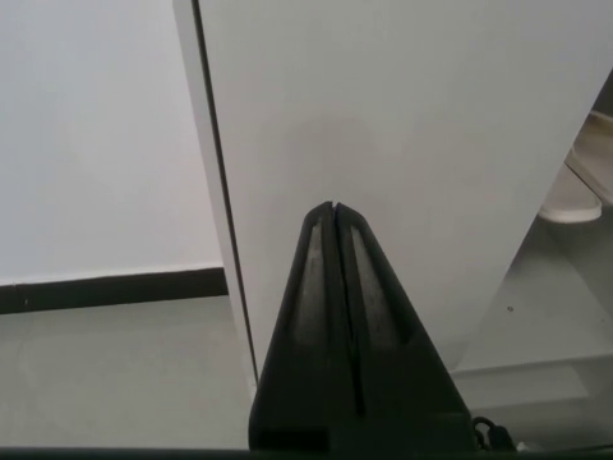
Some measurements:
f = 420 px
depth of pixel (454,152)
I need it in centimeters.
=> 28.0
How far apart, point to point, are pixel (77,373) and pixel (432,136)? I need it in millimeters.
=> 692
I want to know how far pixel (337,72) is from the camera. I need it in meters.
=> 0.226
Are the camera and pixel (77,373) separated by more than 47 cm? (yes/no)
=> yes
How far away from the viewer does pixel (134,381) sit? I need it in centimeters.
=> 67.8
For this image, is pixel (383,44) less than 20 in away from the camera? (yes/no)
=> yes
